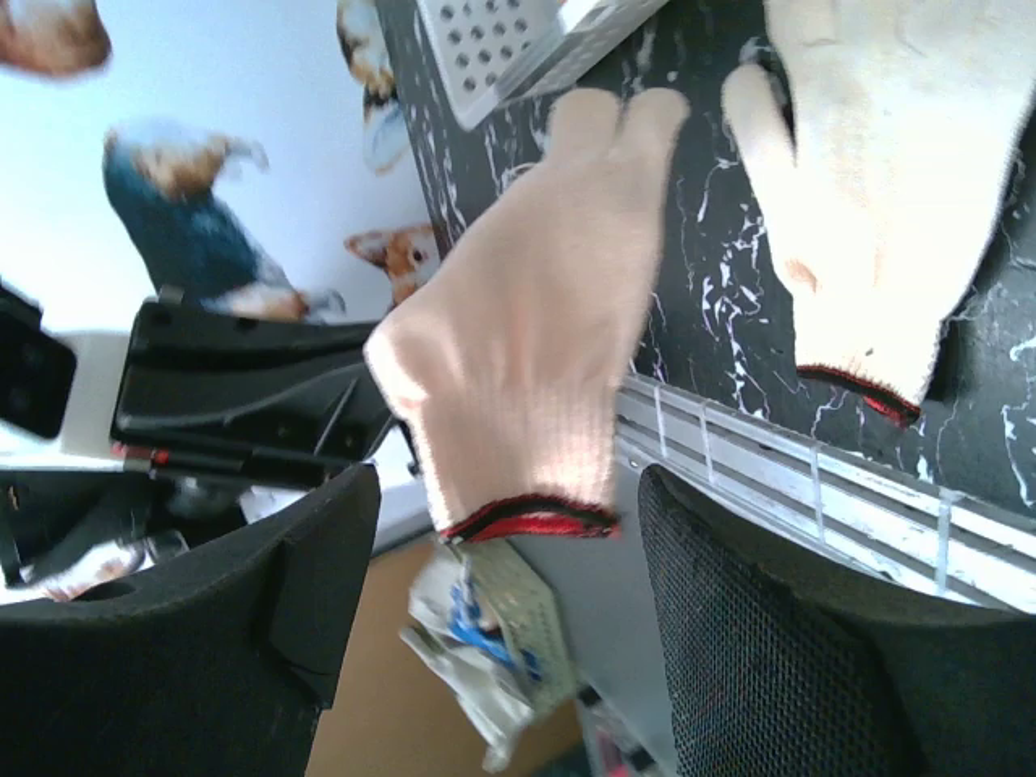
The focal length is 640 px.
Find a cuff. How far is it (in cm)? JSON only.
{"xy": [883, 356], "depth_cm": 27.5}
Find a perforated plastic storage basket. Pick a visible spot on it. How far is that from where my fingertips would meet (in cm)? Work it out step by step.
Where the fingertips would meet: pixel (508, 479), depth ≈ 14.9 cm
Perforated plastic storage basket: pixel (512, 591), depth ≈ 86.0 cm
Forward = object depth - fingertip depth = 86.0 - 14.9 = 71.1 cm
Right of the fingertips ≈ -0.7 cm
Down from the fingertips ≈ 24.6 cm
Total distance = sqrt(forward^2 + right^2 + down^2) = sqrt(71.1^2 + (-0.7)^2 + 24.6^2) = 75.2 cm
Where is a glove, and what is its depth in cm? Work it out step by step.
Location: (502, 363)
Edge pixels: (421, 290), (641, 329)
Size in the image = sqrt((641 - 421)^2 + (329 - 290)^2) = 223 px
True size ≈ 7.8 cm
Distance from the camera = focal length * true size / size in the image = 640 * 7.8 / 223 = 22.4 cm
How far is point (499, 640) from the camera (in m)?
0.845
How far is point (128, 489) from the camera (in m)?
0.286
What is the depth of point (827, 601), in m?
0.069
